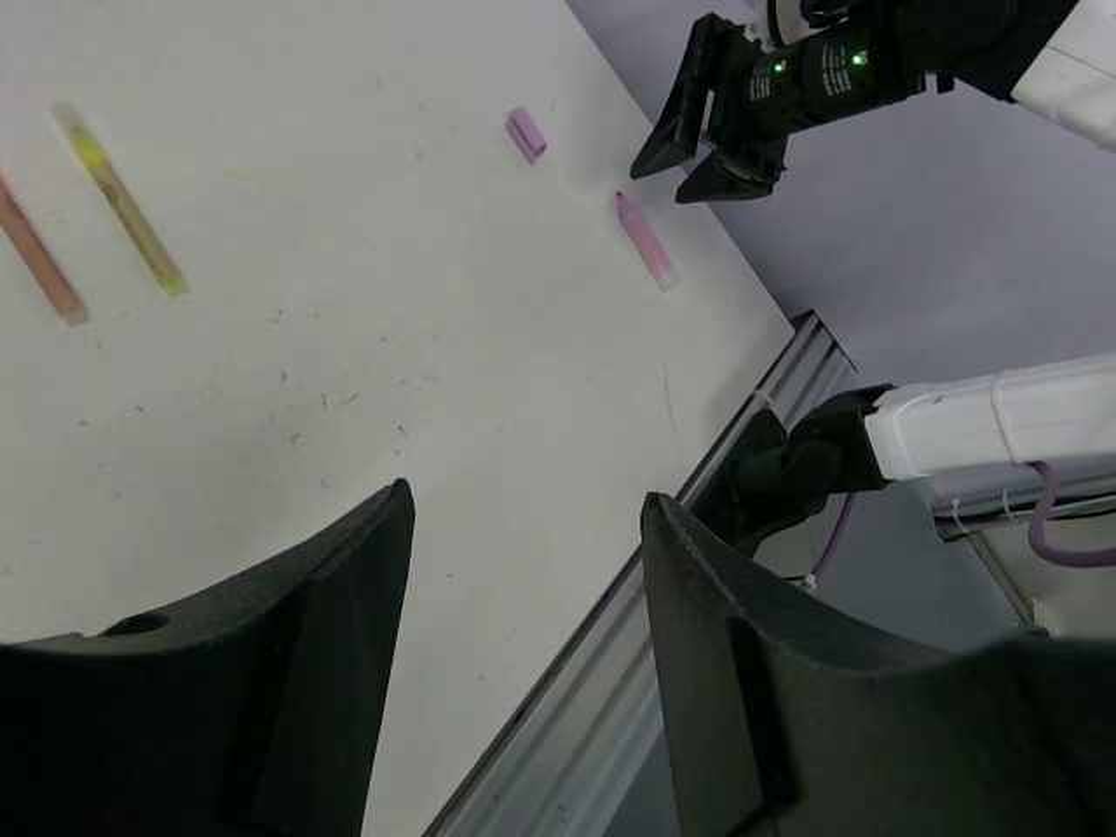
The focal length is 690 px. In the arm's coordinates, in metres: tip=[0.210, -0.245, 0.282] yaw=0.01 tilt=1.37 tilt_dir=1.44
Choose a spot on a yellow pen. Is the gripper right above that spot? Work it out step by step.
Yellow pen: pixel (82, 143)
Going straight down, the gripper lands at: (246, 638)
Offset right in the picture ≈ -0.141 m
Offset up in the picture ≈ 0.251 m
Picture right, in the arm's axes = (cos(yaw), sin(yaw)) = (cos(0.01), sin(0.01)) = (1.000, 0.010)
Picture up, in the arm's axes = (-sin(yaw), cos(yaw)) = (-0.010, 1.000)
Move = offset right * picture right + offset up * picture up = -0.141 * (1.000, 0.010) + 0.251 * (-0.010, 1.000) = (-0.144, 0.250) m
Goal = tip + move = (0.210, -0.245) + (-0.144, 0.250) = (0.066, 0.005) m
Distance to move = sqrt((-0.144)^2 + 0.250^2) = 0.289 m
Lined up (within 0.02 m)? 0.289 >= 0.02, so no
